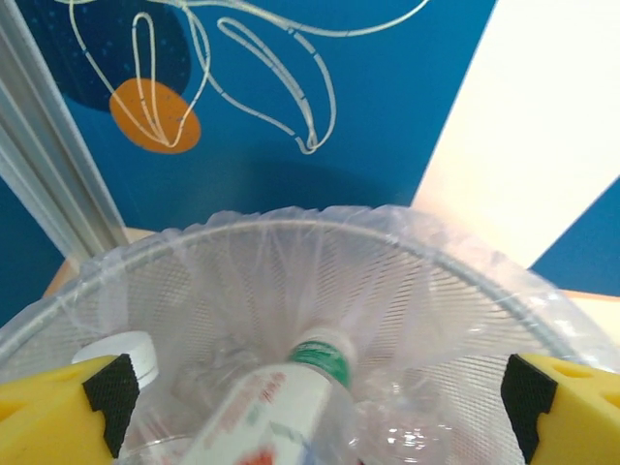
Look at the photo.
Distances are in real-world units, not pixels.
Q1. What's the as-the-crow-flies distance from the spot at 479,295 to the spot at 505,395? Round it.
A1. 9 cm

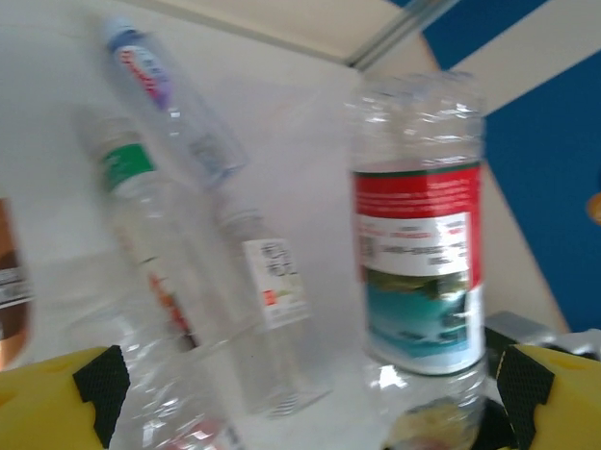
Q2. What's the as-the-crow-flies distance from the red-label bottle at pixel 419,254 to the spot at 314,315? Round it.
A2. 29 cm

